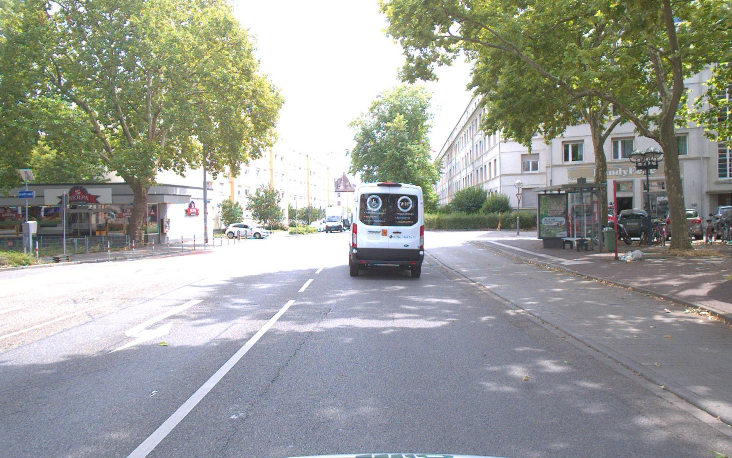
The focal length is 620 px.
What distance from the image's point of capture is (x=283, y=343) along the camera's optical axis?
25.8 ft

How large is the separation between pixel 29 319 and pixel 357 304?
18.5 feet

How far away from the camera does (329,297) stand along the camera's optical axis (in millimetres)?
12437

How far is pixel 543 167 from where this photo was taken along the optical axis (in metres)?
56.6

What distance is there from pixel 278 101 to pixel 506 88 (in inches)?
614

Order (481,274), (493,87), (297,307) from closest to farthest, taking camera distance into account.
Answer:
1. (297,307)
2. (481,274)
3. (493,87)

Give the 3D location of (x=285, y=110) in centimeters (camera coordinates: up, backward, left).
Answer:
(749, -4212, 592)

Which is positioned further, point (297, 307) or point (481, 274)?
point (481, 274)

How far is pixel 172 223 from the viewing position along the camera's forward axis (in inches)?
1912

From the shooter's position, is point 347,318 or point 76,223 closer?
point 347,318

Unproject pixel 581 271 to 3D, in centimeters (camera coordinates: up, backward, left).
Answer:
(-120, -1688, -574)

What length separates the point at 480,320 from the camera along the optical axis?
973cm

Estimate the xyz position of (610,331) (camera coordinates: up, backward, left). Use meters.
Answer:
(-1.42, -8.58, -3.33)

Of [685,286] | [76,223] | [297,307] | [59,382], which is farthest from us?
[76,223]

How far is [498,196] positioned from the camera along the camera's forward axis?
52700mm

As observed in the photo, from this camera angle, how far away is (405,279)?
1616 cm

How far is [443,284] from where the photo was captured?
15.2 meters

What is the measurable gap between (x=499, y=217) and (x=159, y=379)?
150ft

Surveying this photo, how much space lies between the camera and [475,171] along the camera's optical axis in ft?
255

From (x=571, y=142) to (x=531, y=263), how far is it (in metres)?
29.3

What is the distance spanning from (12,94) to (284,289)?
31.1 metres

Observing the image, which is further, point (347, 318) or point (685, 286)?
point (685, 286)

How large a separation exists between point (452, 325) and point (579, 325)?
6.07 feet
